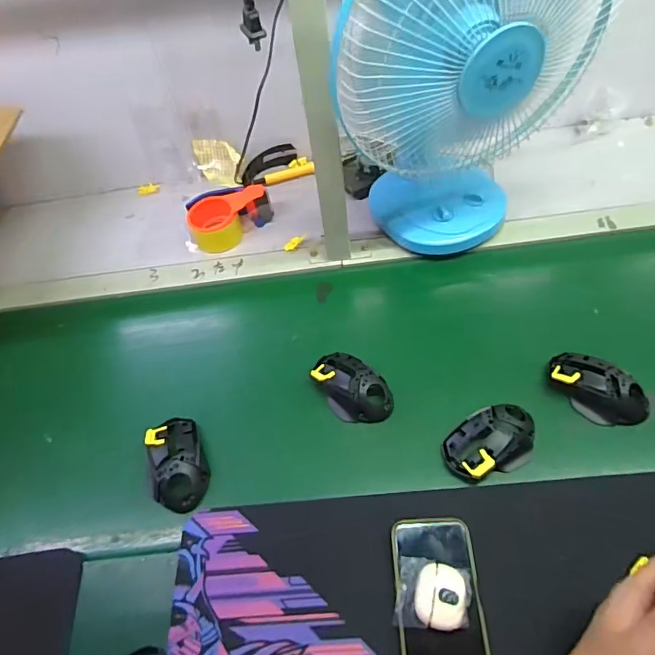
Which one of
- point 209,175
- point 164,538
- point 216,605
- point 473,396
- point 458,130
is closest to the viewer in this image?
point 216,605

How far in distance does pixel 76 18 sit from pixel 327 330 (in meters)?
0.599

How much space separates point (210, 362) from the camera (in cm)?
74.0

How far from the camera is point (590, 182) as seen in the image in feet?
2.715

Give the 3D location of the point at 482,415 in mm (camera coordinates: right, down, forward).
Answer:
(182, 103, 560)

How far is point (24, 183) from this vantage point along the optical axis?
0.915 m

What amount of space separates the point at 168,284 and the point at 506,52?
0.569 metres

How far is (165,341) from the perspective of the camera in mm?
729

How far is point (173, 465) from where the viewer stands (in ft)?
1.841

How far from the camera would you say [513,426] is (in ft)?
1.782

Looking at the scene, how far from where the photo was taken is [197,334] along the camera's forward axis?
732mm

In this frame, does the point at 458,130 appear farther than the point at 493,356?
No

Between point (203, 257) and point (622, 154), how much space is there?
2.504 ft

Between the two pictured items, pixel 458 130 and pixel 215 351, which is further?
pixel 215 351

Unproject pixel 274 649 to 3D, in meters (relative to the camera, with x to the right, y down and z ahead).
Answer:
(-0.052, 0.313, 0.464)

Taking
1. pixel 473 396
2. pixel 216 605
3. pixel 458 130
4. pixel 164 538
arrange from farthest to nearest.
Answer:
pixel 473 396 > pixel 458 130 > pixel 164 538 > pixel 216 605

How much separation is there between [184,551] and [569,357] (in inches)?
20.29

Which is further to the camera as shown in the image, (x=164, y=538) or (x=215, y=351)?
(x=215, y=351)

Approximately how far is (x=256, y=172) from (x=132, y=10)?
1.020ft

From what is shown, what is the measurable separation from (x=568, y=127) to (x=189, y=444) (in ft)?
2.838

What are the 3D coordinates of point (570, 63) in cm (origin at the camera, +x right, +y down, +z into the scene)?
(30.1, -32.6, 59.1)

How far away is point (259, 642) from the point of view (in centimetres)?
46.9

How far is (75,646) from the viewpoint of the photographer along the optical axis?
489 millimetres
